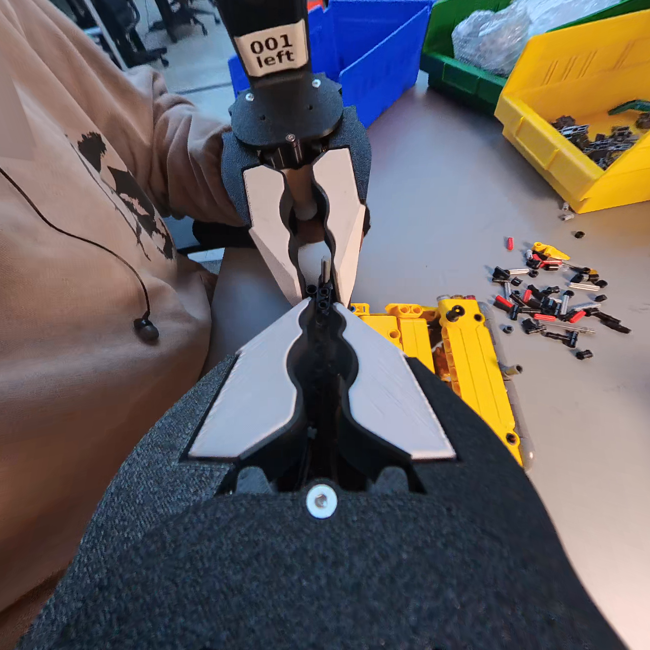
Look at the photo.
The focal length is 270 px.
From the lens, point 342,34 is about 53.9 centimetres away.
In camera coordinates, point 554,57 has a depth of 34.0 centimetres.
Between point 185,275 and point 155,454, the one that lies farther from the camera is point 185,275.
